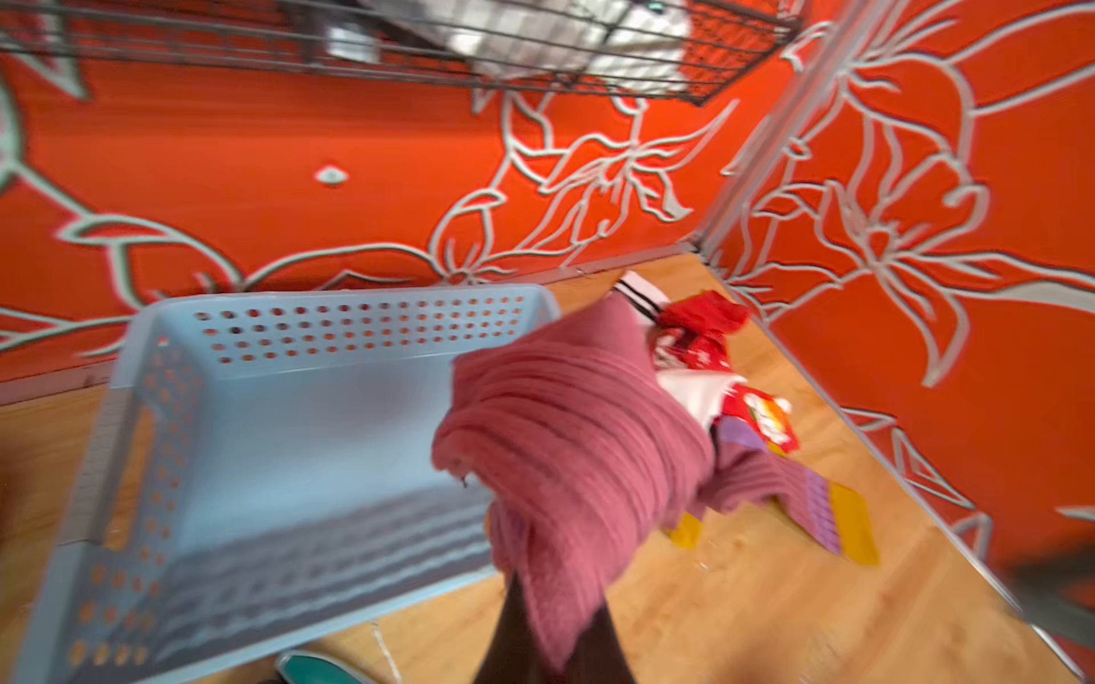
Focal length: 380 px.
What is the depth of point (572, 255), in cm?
54.5
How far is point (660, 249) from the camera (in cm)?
64.5
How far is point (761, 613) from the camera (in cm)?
33.0
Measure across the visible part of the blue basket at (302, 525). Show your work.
Physical span ~ 21.0 cm
Edge pixels: (278, 293), (290, 645)
Apparent span = sqrt((290 - 278)**2 + (645 - 293)**2) = 352 px
